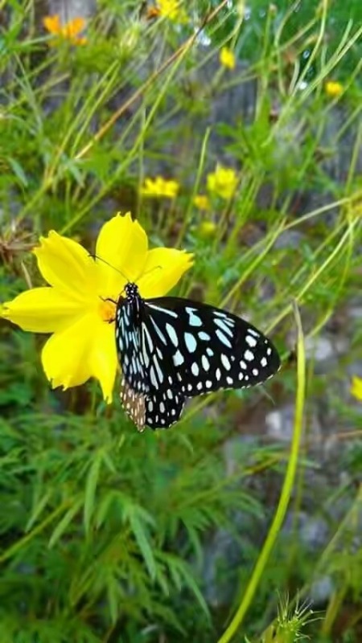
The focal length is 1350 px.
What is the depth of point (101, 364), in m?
0.388
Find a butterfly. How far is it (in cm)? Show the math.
Location: (183, 354)
Endpoints: (118, 356), (276, 351)
Apparent size = sqrt((276 - 118)^2 + (356 - 351)^2) = 158 px
True size: about 4.6 cm
Distance = focal length * true size / apparent size = 1350 * 4.6 / 158 = 39.3 cm
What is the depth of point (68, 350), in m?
0.387
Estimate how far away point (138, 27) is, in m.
0.533
